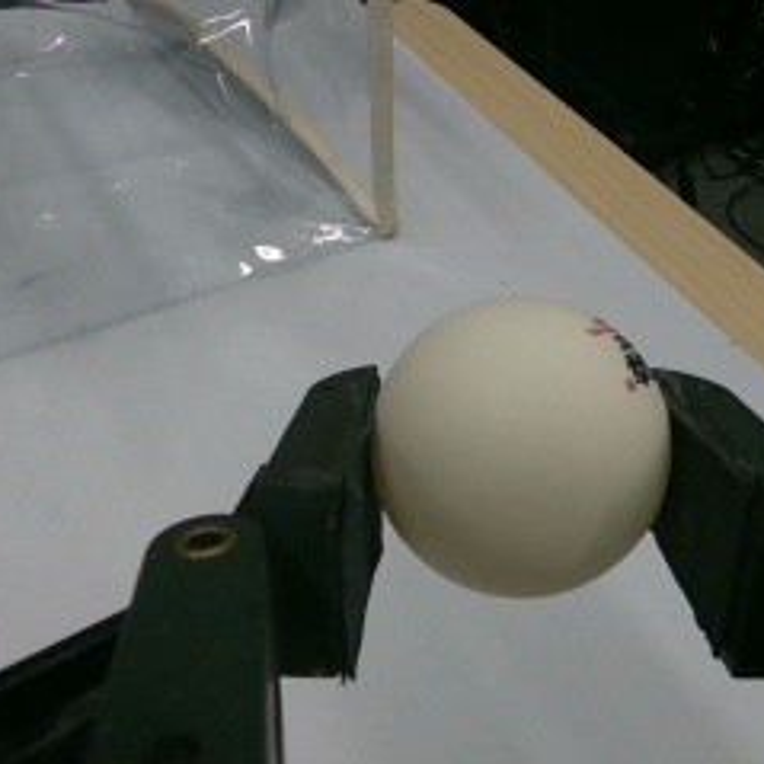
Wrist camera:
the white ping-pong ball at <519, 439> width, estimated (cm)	3.6
